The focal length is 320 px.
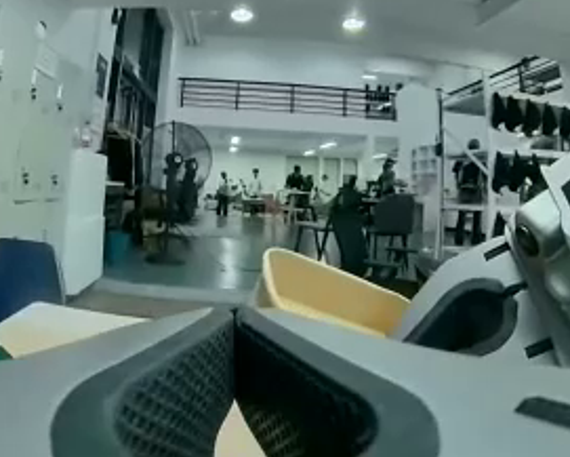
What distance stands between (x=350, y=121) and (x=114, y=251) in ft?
12.632

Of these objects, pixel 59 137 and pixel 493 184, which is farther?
pixel 493 184

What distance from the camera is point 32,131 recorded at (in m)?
1.371

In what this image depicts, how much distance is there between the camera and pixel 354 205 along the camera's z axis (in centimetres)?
256.8

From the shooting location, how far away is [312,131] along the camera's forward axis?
15.553 ft

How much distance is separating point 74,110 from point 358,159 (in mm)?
4332

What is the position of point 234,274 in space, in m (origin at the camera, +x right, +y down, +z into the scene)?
(-0.525, 0.500, 3.385)

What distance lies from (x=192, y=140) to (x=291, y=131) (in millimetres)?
1632

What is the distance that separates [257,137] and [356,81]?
73.51 inches

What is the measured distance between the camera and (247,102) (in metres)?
4.487

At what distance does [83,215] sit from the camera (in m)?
2.182

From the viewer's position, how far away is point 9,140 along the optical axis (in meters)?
1.191

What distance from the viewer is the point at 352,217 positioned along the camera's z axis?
8.365 ft

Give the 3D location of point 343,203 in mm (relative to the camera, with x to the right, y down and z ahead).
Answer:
(468, -192, 2535)

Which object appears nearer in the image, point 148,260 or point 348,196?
point 348,196

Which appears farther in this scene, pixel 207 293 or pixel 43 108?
pixel 207 293

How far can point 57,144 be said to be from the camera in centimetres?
165.4
